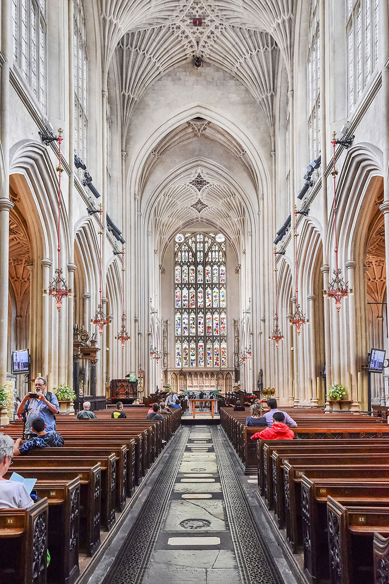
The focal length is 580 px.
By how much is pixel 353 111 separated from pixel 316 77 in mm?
6181

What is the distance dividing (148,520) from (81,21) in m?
18.6

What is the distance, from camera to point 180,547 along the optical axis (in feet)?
16.5

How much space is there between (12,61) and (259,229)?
2222 cm

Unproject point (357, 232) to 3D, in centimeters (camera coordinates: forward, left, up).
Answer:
(1481, -419, 152)

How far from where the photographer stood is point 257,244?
33.2 m

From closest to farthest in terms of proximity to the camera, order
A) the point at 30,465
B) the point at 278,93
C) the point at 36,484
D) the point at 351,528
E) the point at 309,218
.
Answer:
the point at 351,528 < the point at 36,484 < the point at 30,465 < the point at 309,218 < the point at 278,93

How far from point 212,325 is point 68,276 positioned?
115 ft

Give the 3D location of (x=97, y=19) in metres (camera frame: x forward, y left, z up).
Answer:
(20.89, 3.51, 9.85)

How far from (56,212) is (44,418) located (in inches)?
376

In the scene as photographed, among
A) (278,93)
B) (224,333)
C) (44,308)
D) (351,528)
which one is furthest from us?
(224,333)

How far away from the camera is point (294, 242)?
2112 cm

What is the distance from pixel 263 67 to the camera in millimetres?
27188

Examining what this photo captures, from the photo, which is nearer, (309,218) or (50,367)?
(50,367)

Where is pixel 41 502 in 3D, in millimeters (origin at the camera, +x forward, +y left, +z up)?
(3227, 855, -1176)

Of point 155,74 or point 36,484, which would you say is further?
point 155,74

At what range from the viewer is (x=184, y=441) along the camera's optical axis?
1562cm

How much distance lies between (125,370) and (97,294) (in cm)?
620

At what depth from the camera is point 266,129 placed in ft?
94.2

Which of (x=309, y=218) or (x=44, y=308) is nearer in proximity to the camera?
(x=44, y=308)

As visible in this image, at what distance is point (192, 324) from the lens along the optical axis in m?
50.5

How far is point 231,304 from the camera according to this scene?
50562 mm

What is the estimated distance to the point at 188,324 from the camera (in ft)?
166
